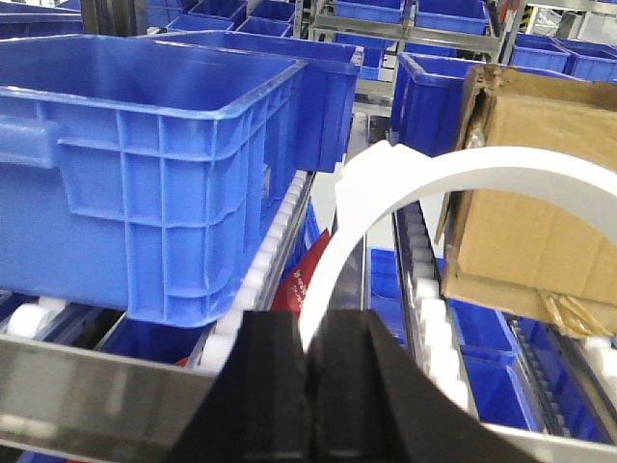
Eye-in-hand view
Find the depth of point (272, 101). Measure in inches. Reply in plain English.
Around 17.7 inches.
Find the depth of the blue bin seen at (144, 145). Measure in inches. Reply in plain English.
Around 12.4 inches.
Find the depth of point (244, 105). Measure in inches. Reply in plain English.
Around 13.3 inches.
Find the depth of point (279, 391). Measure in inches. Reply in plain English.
Around 3.3 inches.
